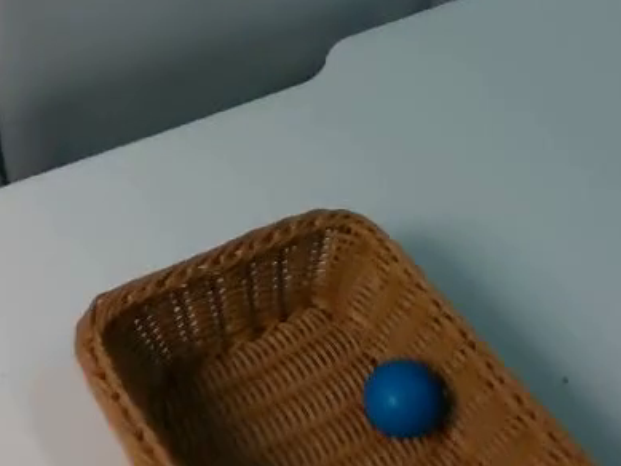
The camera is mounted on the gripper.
Find the basket. Give the pixel, then the depth in inches.

x=200, y=275, 21.6 inches

depth from camera for the surface at x=267, y=72

31.6 inches

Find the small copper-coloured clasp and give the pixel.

can't see any small copper-coloured clasp

